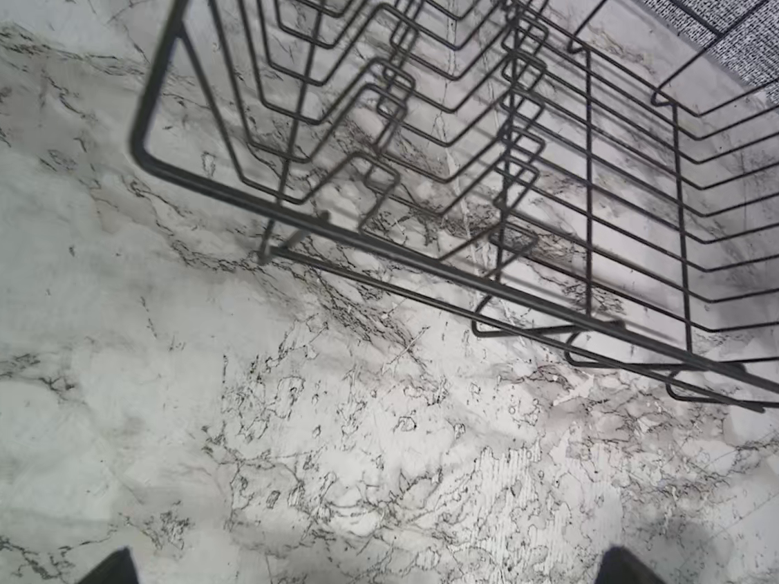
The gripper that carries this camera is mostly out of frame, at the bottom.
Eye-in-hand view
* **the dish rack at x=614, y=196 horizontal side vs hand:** Right
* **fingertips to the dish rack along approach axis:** 34.3 centimeters
